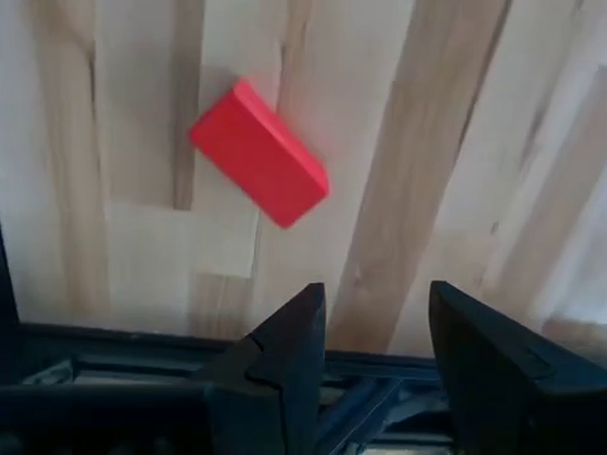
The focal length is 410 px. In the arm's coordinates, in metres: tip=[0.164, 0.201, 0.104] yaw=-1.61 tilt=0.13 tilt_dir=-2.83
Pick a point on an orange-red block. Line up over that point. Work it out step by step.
Orange-red block: at (261, 156)
Going straight down, the gripper lands at: (353, 161)
Error right in the image ≈ -0.043 m
Error up in the image ≈ 0.013 m
Image right, in the arm's axes = (cos(yaw), sin(yaw)) = (cos(-1.61), sin(-1.61)) = (-0.039, -0.999)
Image up, in the arm's axes = (-sin(yaw), cos(yaw)) = (0.999, -0.039)
Move = error right * image right + error up * image up = -0.043 * (-0.039, -0.999) + 0.013 * (0.999, -0.039) = (0.015, 0.042) m
New position = tip + move = (0.164, 0.201) + (0.015, 0.042) = (0.179, 0.243) m
Length of the move = sqrt(0.015^2 + 0.042^2) = 0.045 m
Lined up already (within 0.02 m)? 0.045 >= 0.02, so no
